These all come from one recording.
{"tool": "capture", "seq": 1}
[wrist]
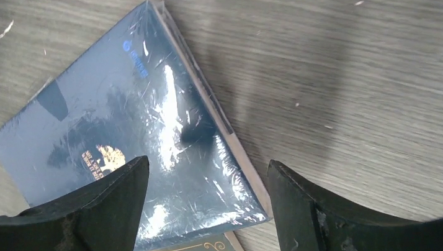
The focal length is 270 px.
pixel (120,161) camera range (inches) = 7.3
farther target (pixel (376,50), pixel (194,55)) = pixel (194,55)
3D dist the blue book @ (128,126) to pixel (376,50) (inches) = 5.9
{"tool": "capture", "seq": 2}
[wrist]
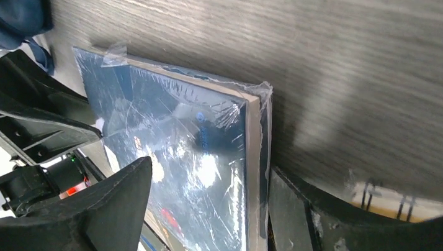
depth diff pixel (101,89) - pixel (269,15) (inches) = 4.5
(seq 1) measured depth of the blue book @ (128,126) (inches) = 6.9
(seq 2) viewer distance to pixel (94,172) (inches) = 20.1
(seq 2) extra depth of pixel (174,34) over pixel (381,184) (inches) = 2.1
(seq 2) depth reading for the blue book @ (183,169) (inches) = 6.6
